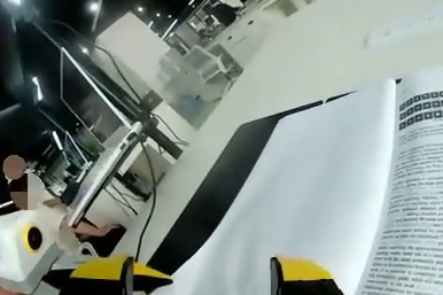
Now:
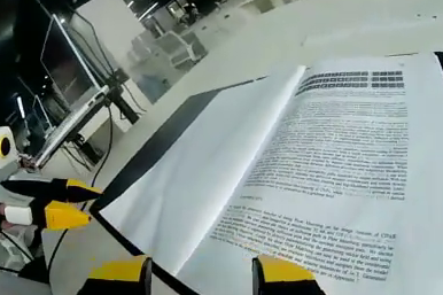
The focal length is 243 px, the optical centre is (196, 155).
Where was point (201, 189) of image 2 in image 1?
hidden
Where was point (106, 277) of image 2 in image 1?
on the gripper
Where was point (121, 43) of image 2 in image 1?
[148, 65]
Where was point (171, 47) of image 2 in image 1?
[199, 62]
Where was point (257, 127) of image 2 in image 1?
[365, 187]
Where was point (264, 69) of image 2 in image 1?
[333, 84]
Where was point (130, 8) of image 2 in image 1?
[151, 29]
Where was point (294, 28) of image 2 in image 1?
[344, 26]
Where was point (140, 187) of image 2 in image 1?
[202, 267]
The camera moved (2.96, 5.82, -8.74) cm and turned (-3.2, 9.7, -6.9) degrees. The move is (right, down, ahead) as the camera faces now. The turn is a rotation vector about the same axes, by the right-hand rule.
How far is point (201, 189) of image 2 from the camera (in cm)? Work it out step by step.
In image 1: hidden, so can't triangulate
Estimated depth ≈ 23.6 cm
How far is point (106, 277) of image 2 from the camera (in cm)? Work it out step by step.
In image 1: it moves with the camera, so can't triangulate
Estimated depth ≈ 8.3 cm
